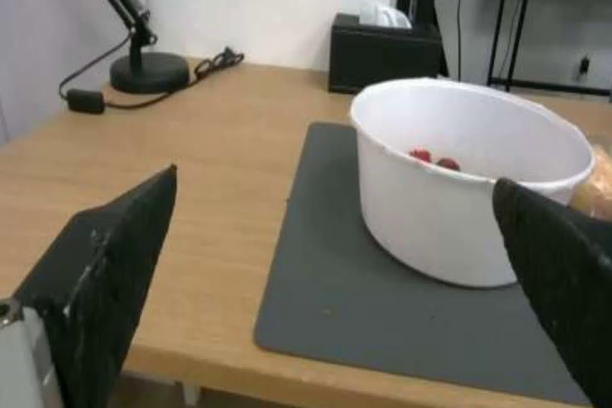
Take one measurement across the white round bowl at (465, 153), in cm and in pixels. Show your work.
Real span: about 22.0 cm
Opposite edges: (423, 271), (489, 89)
Apparent span = sqrt((489 - 423)^2 + (271 - 89)^2) = 194 px
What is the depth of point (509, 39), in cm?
273.2
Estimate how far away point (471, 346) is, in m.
0.34
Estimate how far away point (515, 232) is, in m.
0.12
